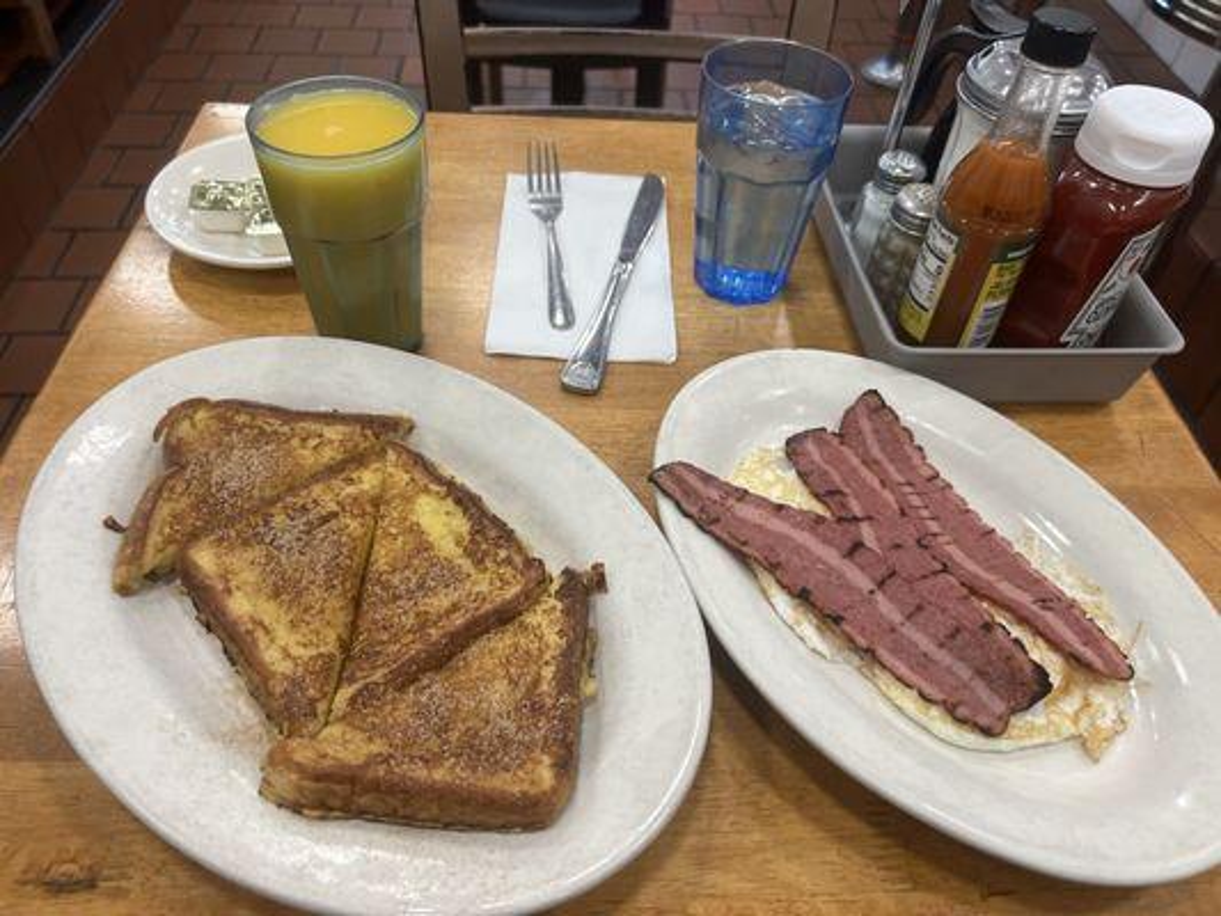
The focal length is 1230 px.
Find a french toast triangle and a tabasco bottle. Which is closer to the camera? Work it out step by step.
French toast triangle: at (459, 733), depth ≈ 46.1 cm
Tabasco bottle: at (995, 198), depth ≈ 54.0 cm
Comparison: 46.1 < 54.0
Closer: french toast triangle
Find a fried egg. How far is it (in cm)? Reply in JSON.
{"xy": [1029, 727], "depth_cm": 47.9}
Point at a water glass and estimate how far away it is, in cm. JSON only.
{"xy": [761, 159], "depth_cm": 60.9}
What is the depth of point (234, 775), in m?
0.446
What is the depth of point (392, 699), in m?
0.473
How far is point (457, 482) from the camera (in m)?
0.553
